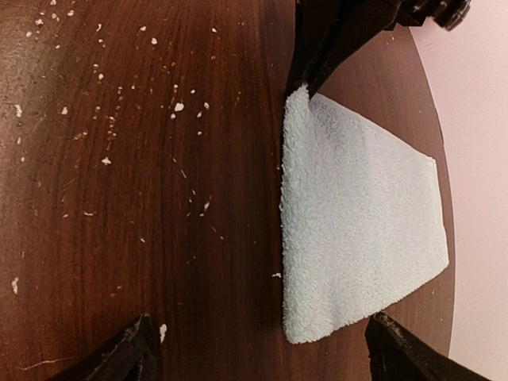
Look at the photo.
Question: The whole towel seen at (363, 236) — depth (inches)?
Answer: 7.5 inches.

Question: How far must the arm move sideways so the gripper is aligned with the whole towel (inches)?
Answer: 3.1 inches right.

